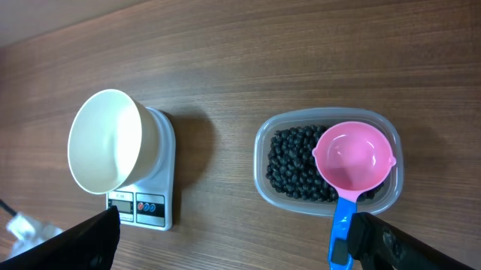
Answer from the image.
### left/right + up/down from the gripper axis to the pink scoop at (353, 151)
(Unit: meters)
The in-plane displacement from the gripper axis to the pink scoop at (353, 151) amounts to 0.124 meters right and 0.055 meters down.

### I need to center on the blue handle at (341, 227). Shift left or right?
Right, no doubt.

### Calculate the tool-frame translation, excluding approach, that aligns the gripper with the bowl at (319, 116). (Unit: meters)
To center the bowl at (319, 116) on the tool axis, the gripper moves 0.094 meters right and 0.028 meters down.

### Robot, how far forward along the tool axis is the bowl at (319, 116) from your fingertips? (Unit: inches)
About 7.8 inches along the axis.

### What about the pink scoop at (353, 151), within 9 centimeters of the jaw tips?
No

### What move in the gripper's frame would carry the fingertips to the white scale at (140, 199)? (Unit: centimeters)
It's 17.7 centimeters left, 21.7 centimeters down and 27.5 centimeters forward in the gripper's frame.

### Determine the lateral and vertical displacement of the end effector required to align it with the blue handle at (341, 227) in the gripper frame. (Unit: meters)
It's 0.106 meters right and 0.120 meters down.

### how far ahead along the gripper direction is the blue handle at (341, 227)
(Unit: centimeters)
11.6 centimeters from the fingertips.

